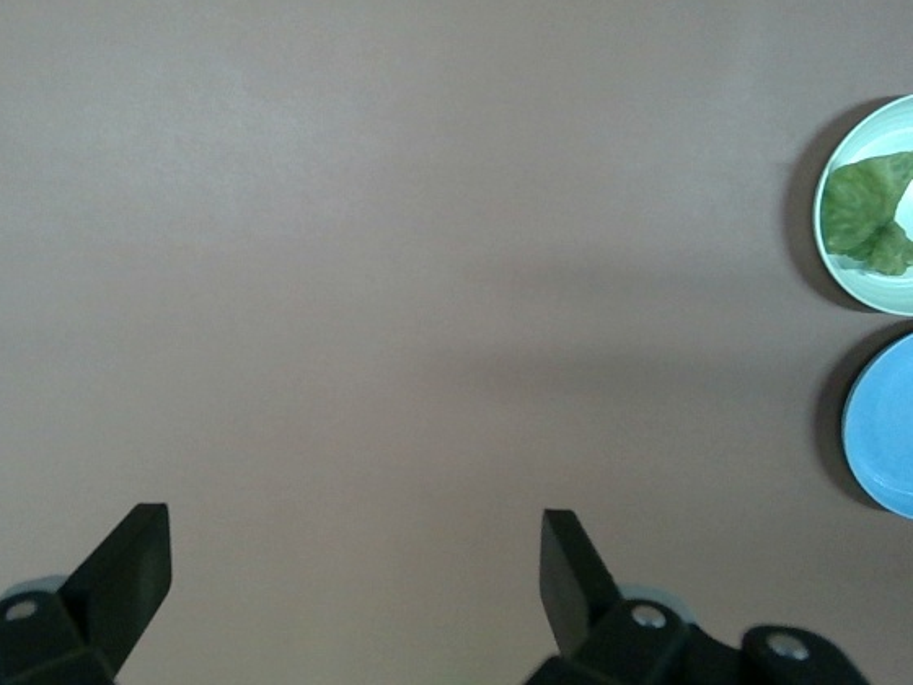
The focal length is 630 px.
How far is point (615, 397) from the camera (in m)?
0.617
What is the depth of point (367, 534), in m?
0.646
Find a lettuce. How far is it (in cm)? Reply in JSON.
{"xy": [864, 191], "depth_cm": 54.9}
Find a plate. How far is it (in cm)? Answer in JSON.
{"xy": [877, 411], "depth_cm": 60.1}
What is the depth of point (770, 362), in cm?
60.8
